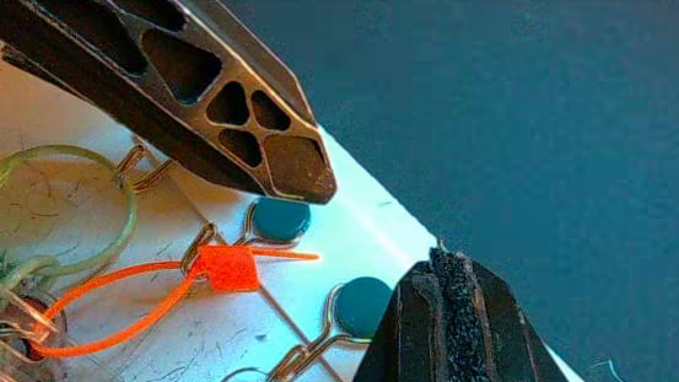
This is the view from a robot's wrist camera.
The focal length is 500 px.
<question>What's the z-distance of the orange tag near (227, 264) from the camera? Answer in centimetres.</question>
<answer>16.7 centimetres</answer>
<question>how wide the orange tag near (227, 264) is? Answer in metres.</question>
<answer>0.020 metres</answer>
